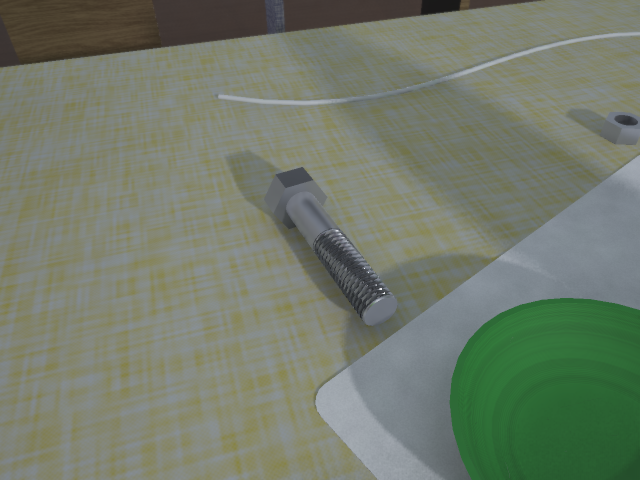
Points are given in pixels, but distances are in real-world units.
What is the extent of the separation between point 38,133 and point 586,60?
50.4 cm

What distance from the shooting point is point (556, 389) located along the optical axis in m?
0.226

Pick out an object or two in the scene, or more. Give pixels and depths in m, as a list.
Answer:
- bolt (330, 244): 0.273 m

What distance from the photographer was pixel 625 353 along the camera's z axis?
9.02 inches

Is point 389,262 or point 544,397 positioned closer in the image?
point 544,397

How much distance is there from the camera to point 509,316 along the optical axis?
0.747 ft

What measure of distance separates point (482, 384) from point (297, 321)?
0.095 meters

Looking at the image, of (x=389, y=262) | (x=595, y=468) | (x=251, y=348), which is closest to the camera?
(x=595, y=468)

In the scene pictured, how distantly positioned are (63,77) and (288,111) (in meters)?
0.234

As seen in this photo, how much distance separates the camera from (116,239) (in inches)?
12.41

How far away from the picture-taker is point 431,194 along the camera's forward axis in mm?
344

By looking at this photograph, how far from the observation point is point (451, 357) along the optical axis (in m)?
0.245

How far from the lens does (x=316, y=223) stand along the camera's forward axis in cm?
28.4

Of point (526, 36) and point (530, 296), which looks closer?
point (530, 296)

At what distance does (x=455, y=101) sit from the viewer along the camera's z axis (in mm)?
444

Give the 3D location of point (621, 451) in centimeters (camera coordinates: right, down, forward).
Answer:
(12.0, 8.4, 20.5)

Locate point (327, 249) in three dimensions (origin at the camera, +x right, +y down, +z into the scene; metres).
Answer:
(0.004, 0.005, 0.272)

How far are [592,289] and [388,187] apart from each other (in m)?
0.139
